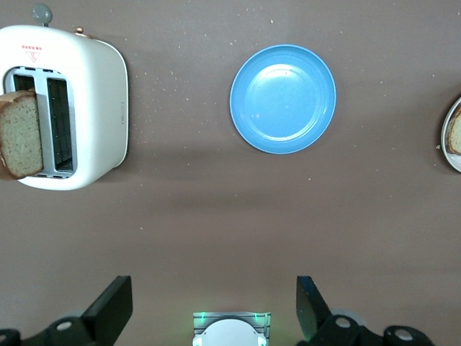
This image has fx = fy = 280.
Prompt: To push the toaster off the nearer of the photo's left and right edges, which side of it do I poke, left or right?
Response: right

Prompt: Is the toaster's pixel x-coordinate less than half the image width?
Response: yes

